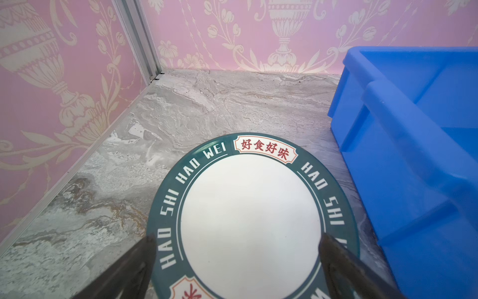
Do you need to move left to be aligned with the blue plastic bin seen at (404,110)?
no

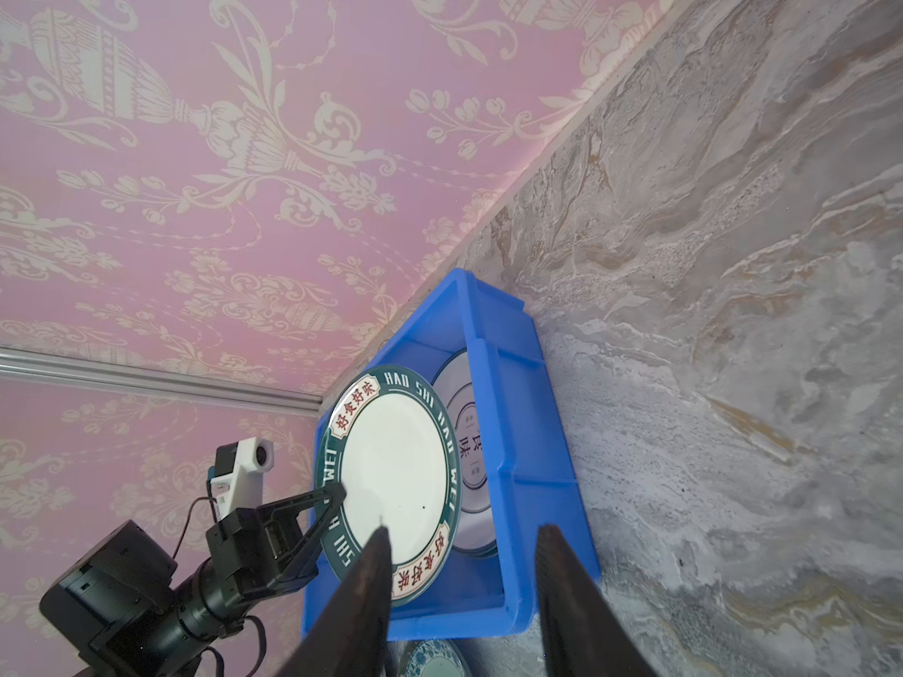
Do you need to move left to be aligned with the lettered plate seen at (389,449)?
yes

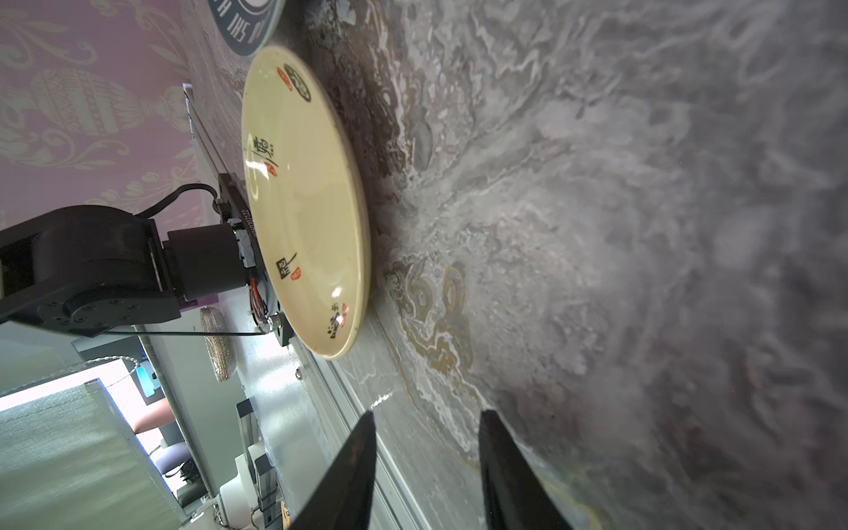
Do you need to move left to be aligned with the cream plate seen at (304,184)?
yes

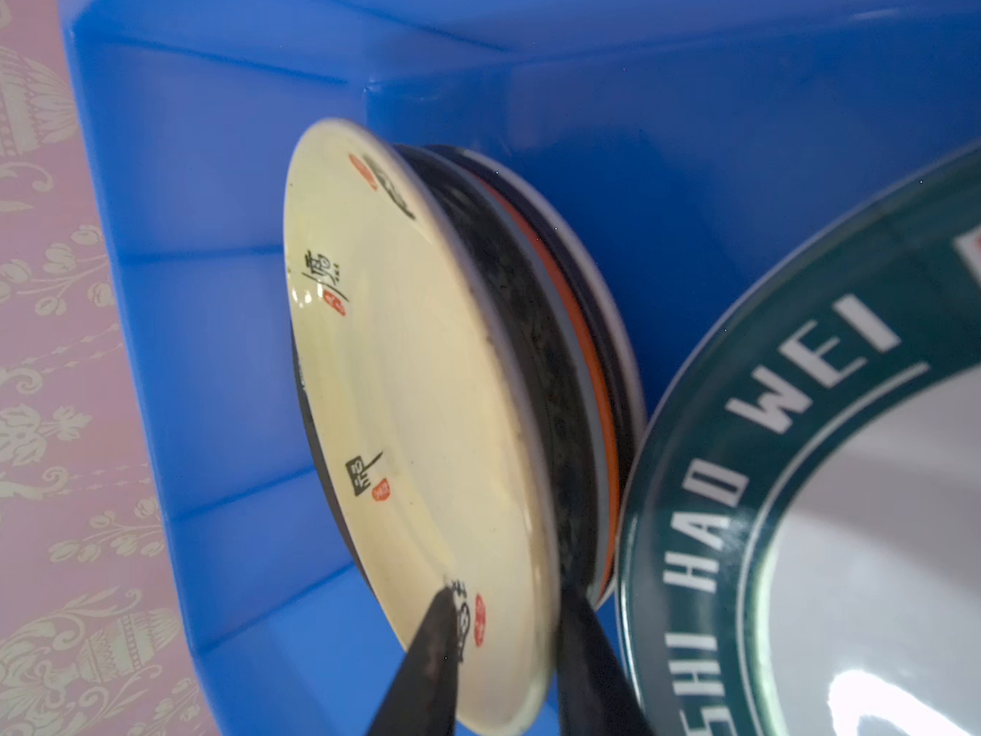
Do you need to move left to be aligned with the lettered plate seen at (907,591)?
no

